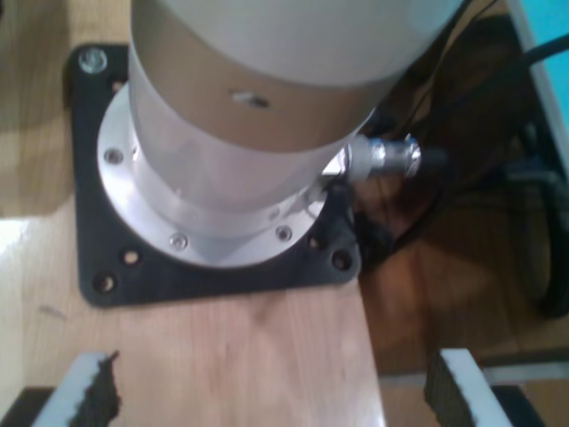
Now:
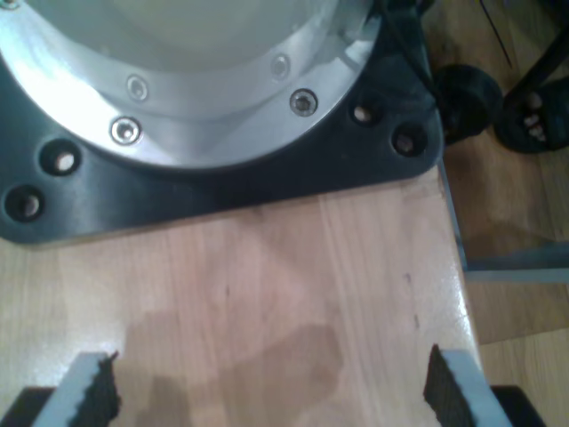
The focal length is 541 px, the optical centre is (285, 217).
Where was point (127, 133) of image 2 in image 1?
[178, 244]
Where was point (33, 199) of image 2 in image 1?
[108, 279]
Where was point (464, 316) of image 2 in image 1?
[372, 372]
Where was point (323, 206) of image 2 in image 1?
[288, 297]
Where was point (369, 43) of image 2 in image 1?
[321, 203]
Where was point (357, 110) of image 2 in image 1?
[312, 240]
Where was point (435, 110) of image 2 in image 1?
[356, 244]
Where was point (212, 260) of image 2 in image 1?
[218, 326]
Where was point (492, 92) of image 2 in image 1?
[388, 238]
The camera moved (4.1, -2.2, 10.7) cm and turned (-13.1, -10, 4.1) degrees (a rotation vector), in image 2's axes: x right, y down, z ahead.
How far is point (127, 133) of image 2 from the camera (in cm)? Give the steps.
In image 1: (178, 244)
Lens distortion: small
Corrected for the turn = (178, 244) rotated by (13.1, 10, -4.1) degrees = (271, 124)
Parallax in x = 271 - 127 = 144 px
Pixels from centre = 271 - 285 = -14 px
Depth = (focal length × move right - pixels from centre × move ahead) / parallax = (541 × 4.1 - (-14) × 10.7) / 144 = (2218.1 - (-149.8)) / 144 = 2367.9 / 144 = 16.4 cm
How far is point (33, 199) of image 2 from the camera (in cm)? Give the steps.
In image 1: (108, 279)
Lens distortion: small
Corrected for the turn = (108, 279) rotated by (13.1, 10, -4.1) degrees = (209, 163)
Parallax in x = 209 - 33 = 176 px
Pixels from centre = 209 - 285 = -76 px
Depth = (focal length × move right - pixels from centre × move ahead) / parallax = (541 × 4.1 - (-76) × 10.7) / 176 = (2218.1 - (-813.2)) / 176 = 3031.3 / 176 = 17.2 cm
